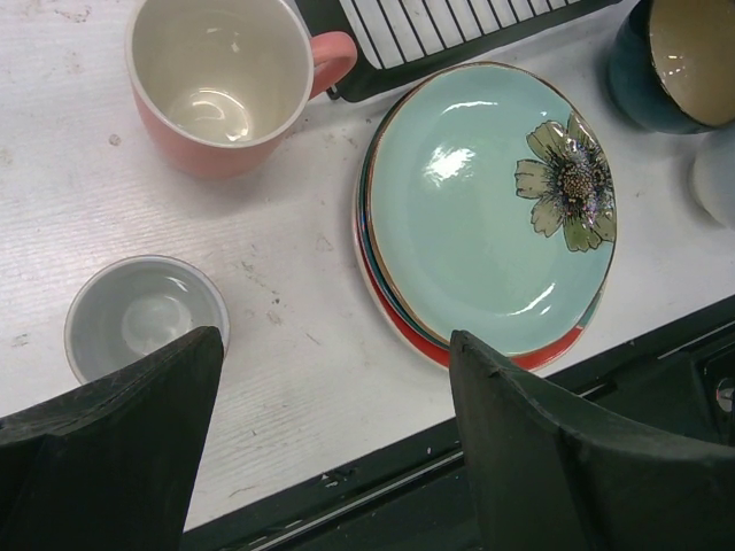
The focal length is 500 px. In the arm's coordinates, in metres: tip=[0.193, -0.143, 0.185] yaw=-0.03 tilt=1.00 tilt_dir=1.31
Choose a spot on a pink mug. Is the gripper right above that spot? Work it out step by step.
Pink mug: pixel (230, 69)
Going straight down, the gripper lands at: (246, 327)
Offset right in the image ≈ -0.019 m
Offset up in the image ≈ 0.149 m
Image right, in the arm's axes = (cos(yaw), sin(yaw)) = (cos(-0.03), sin(-0.03)) = (1.000, -0.030)
Image up, in the arm's axes = (-sin(yaw), cos(yaw)) = (0.030, 1.000)
Move = offset right × image right + offset up × image up = -0.019 × (1.000, -0.030) + 0.149 × (0.030, 1.000) = (-0.015, 0.150) m
Target = tip + move = (0.193, -0.143) + (-0.015, 0.150) = (0.178, 0.007) m
Distance to move = √((-0.015)² + 0.150²) = 0.151 m
Lined up (within 0.02 m)? 0.151 ≥ 0.02, so no
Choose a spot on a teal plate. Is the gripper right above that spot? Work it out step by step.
Teal plate: pixel (490, 215)
Going straight down, the gripper lands at: (246, 327)
Offset right in the image ≈ 0.166 m
Offset up in the image ≈ 0.081 m
Image right, in the arm's axes = (cos(yaw), sin(yaw)) = (cos(-0.03), sin(-0.03)) = (1.000, -0.030)
Image up, in the arm's axes = (-sin(yaw), cos(yaw)) = (0.030, 1.000)
Move = offset right × image right + offset up × image up = 0.166 × (1.000, -0.030) + 0.081 × (0.030, 1.000) = (0.168, 0.076) m
Target = tip + move = (0.193, -0.143) + (0.168, 0.076) = (0.361, -0.067) m
Distance to move = √(0.168² + 0.076²) = 0.184 m
Lined up (within 0.02 m)? 0.184 ≥ 0.02, so no
